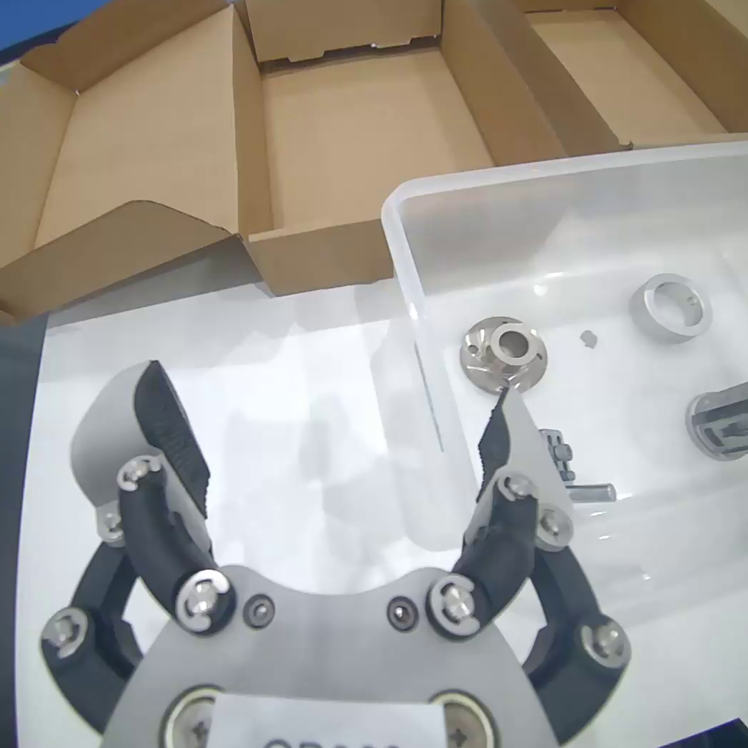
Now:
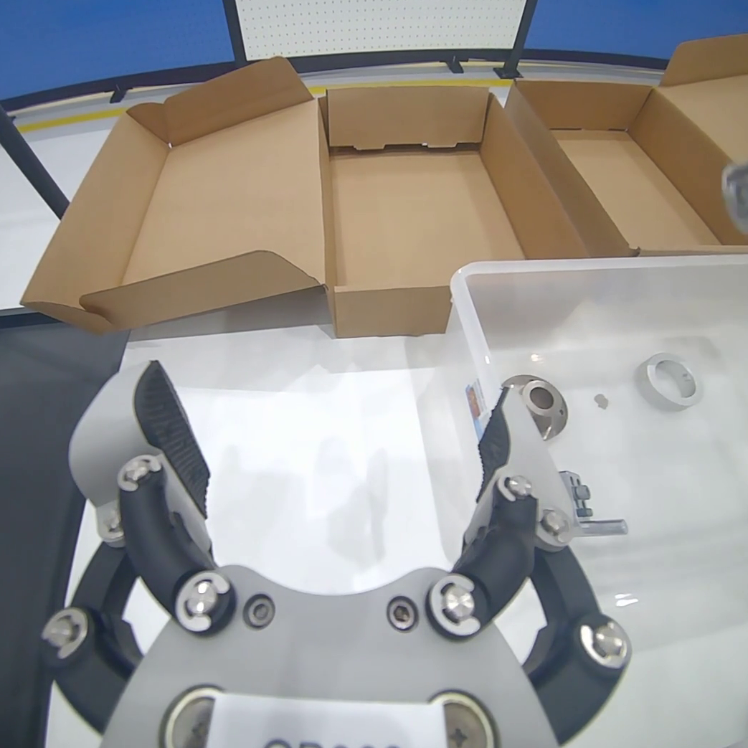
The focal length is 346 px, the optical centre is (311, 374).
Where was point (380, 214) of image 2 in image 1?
[322, 138]
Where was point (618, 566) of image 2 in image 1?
[606, 532]
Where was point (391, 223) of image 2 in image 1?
[335, 148]
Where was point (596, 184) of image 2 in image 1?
[582, 73]
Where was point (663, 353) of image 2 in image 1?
[664, 274]
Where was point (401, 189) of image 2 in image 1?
[347, 104]
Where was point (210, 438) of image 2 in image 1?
hidden
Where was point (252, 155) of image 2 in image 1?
[161, 86]
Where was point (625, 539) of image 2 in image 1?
[612, 505]
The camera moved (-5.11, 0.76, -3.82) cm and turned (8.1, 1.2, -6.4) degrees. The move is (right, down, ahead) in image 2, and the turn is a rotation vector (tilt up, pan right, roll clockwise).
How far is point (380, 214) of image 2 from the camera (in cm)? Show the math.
Same point in image 1: (322, 138)
Lens distortion: small
Without the rotation = (322, 138) rotated by (-8.1, -1.2, 6.4) degrees = (336, 206)
Disparity in x = 336 - 380 = -44 px
Pixels from centre = 336 - 311 = 25 px
Depth = (focal length × move right - pixels from centre × move ahead) / disparity = (346 × (-5.11) - 25 × (-3.82)) / (-44) = (-1768.06 - (-95.5)) / (-44) = -1672.56 / (-44) = 38.0 cm
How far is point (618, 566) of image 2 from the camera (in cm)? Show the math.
Same point in image 1: (606, 532)
Lens distortion: too large to triangulate
Depth by eye ≈ 21.7 cm
